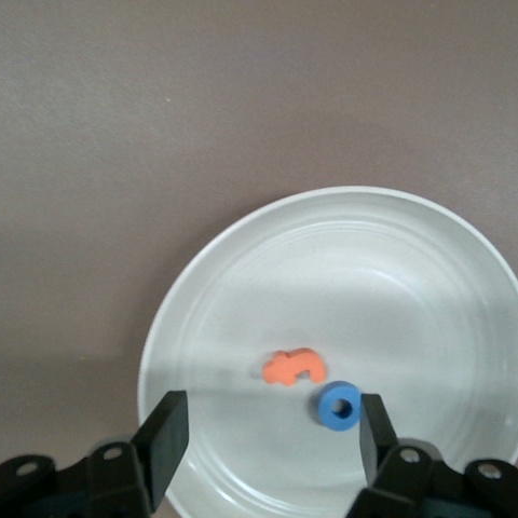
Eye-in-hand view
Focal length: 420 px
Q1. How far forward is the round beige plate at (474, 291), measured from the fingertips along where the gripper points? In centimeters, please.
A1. Something like 5.7 cm.

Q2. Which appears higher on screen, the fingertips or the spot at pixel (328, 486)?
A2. The fingertips are higher in the image.

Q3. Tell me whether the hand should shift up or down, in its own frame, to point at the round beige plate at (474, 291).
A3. Shift up.

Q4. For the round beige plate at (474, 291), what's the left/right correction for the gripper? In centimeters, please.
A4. Probably 10.0 cm to the right.

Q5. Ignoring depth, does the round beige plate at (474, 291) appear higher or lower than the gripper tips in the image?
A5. The round beige plate at (474, 291) is higher in the image.

